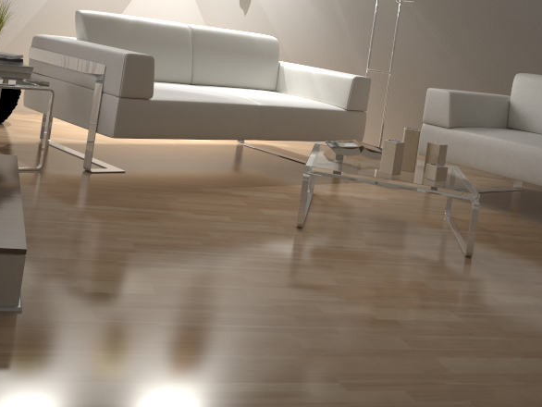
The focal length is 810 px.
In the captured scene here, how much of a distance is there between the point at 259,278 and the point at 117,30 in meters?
2.15

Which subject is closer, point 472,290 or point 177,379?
point 177,379

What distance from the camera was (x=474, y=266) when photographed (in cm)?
319

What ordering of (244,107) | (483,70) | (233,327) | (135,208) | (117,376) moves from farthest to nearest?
1. (483,70)
2. (244,107)
3. (135,208)
4. (233,327)
5. (117,376)

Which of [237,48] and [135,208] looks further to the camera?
[237,48]

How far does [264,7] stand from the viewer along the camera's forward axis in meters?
5.69

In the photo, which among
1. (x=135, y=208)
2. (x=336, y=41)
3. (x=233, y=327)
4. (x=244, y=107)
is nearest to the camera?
(x=233, y=327)

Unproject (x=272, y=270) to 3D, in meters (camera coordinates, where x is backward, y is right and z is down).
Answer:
(-2.75, 0.00, 0.21)

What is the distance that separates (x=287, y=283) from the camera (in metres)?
2.64

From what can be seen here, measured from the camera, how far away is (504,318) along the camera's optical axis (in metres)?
2.63

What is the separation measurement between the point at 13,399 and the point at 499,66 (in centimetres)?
548

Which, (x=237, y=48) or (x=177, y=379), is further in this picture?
(x=237, y=48)

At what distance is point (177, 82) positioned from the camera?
4587mm

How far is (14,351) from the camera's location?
1.88 metres

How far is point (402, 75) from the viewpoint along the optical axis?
616 centimetres

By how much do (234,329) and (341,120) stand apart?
106 inches

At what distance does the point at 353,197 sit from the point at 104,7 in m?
2.31

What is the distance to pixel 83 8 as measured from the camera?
5.29m

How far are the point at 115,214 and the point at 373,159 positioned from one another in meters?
1.26

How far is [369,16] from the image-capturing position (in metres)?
5.96

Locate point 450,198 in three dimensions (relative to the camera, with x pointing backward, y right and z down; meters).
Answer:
(-4.05, 0.88, -0.03)

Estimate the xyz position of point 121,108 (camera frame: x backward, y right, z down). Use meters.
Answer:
(-3.66, -0.68, -0.42)

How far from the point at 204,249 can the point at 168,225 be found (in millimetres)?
294
